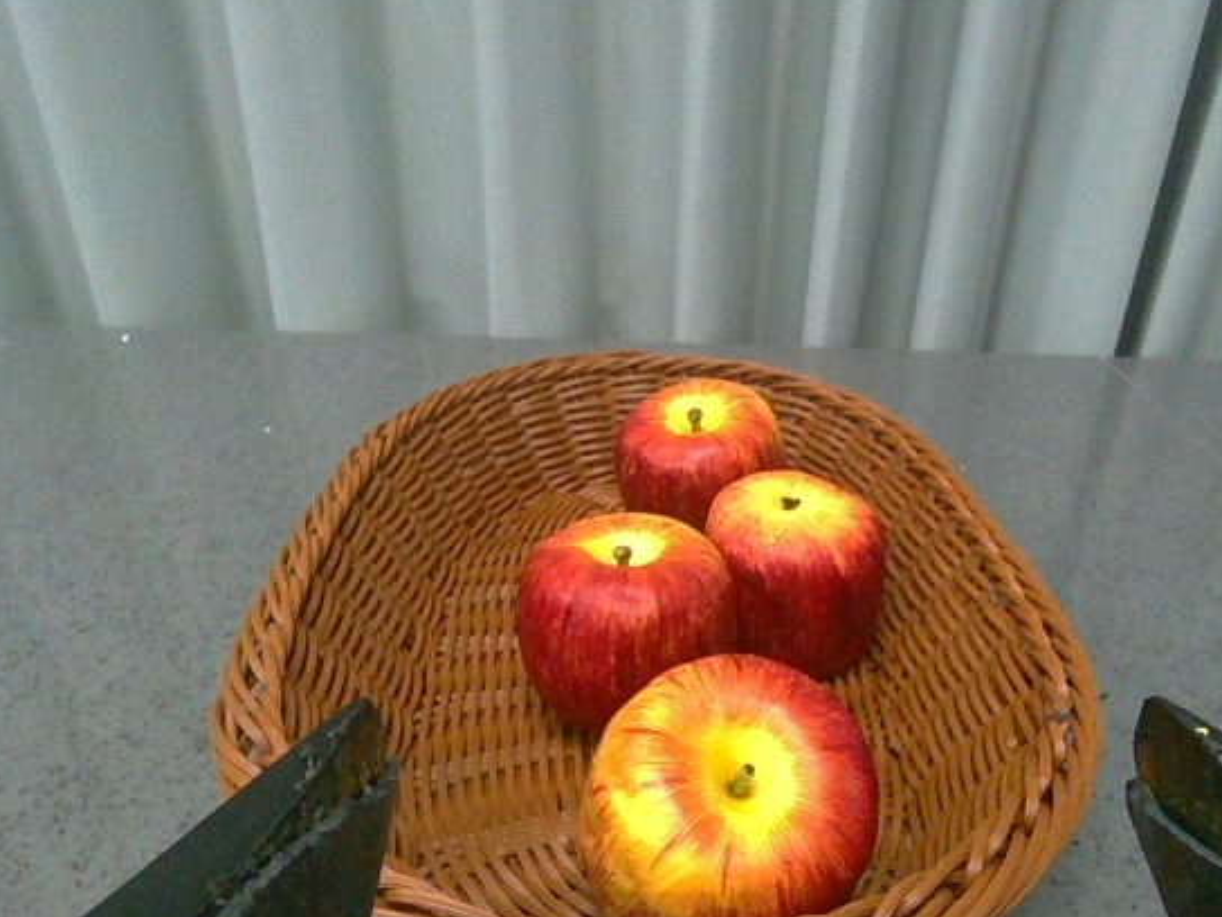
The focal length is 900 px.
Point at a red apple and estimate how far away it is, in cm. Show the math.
Location: (627, 594)
Edge pixels: (524, 665), (713, 547)
Apparent size = √((713 − 524)² + (665 − 547)²) = 223 px
True size ≈ 6.9 cm
Distance from the camera = focal length × true size ÷ apparent size = 900 × 6.9 ÷ 223 = 27.8 cm
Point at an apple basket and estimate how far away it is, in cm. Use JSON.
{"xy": [382, 605], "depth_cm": 32.0}
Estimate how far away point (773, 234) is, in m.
0.678
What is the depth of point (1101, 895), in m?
0.259
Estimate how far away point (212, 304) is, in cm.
71.1
